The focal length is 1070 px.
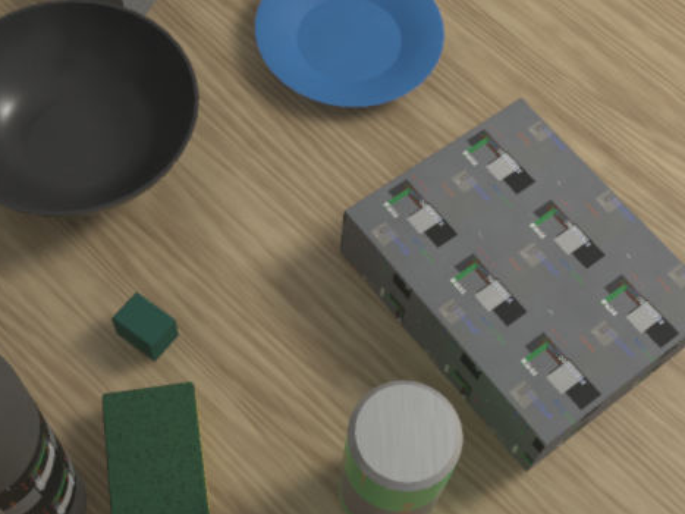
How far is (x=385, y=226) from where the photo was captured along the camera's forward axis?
0.733m

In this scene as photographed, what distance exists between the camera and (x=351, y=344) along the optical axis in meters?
0.758

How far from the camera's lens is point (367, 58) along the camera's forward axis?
0.870 m

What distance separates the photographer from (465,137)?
770mm

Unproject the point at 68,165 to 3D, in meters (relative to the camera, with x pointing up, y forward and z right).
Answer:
(0.069, 0.810, -0.206)

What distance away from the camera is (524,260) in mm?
726

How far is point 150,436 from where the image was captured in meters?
0.692

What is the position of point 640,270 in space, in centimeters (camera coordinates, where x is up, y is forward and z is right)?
(-1.0, 72.7, 20.4)

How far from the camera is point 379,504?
2.053 feet

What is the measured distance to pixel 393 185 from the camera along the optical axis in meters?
0.749

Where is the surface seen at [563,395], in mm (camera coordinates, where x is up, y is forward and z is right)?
(-89, 682, 143)

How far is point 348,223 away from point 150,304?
0.483 feet

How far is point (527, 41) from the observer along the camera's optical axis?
0.891 m
